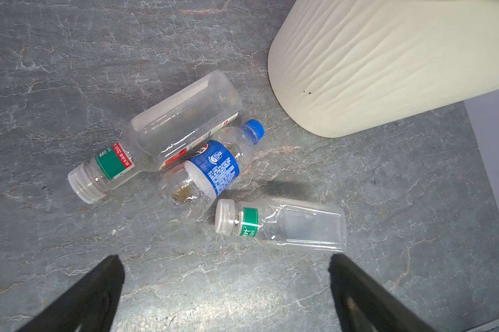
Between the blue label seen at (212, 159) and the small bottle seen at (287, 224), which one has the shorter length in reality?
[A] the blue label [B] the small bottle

A

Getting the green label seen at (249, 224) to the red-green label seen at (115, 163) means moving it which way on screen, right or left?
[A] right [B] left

B

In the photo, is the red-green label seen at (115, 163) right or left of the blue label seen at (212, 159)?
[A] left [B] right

A

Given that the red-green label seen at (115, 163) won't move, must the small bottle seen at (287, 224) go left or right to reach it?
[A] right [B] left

B

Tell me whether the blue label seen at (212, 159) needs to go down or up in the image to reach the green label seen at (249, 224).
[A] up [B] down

B

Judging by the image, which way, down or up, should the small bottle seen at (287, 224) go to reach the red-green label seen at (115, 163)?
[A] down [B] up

B

